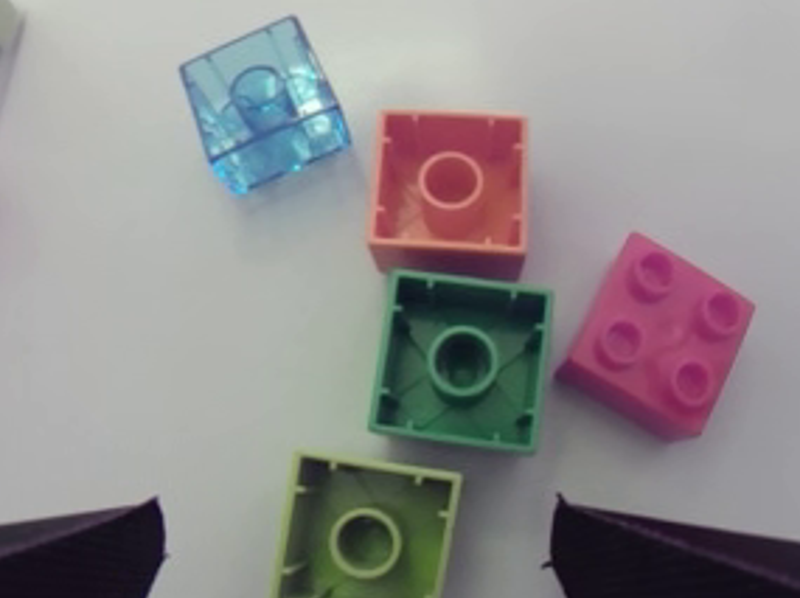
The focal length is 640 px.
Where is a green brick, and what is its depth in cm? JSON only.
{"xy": [371, 509], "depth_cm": 11.5}
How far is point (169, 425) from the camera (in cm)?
14.7
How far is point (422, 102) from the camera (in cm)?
15.3
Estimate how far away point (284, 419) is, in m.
0.143
